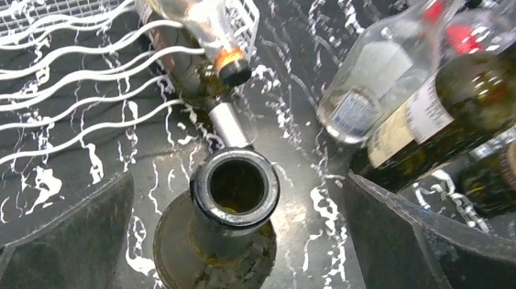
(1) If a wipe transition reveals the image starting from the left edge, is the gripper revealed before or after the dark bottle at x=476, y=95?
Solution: before
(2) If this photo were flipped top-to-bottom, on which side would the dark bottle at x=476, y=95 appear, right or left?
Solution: right
